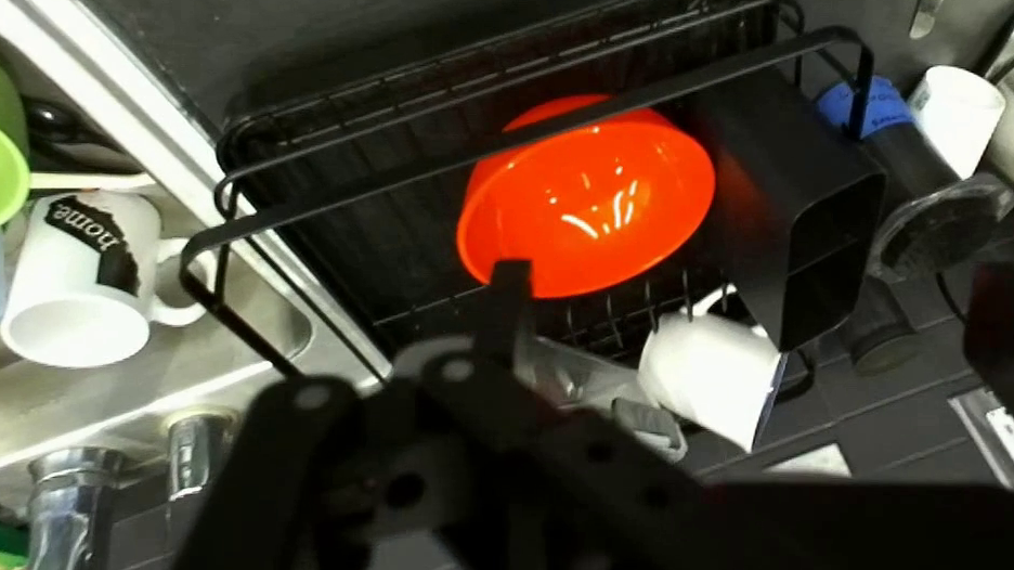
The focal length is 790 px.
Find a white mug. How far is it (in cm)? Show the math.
Position in the image: (714, 375)
Opposite edges: (658, 327), (776, 390)
Span in the image = sqrt((776 - 658)^2 + (390 - 327)^2) = 134 px
True span: about 9.6 cm
Depth = focal length * true span / span in the image = 790 * 9.6 / 134 = 56.6 cm
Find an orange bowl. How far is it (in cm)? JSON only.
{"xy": [589, 205], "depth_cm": 46.2}
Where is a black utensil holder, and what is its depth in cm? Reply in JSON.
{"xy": [779, 191], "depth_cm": 36.4}
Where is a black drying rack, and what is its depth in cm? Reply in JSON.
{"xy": [346, 244], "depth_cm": 47.1}
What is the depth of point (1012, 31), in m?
0.525
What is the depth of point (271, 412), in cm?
10.2
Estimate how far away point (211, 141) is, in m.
0.424
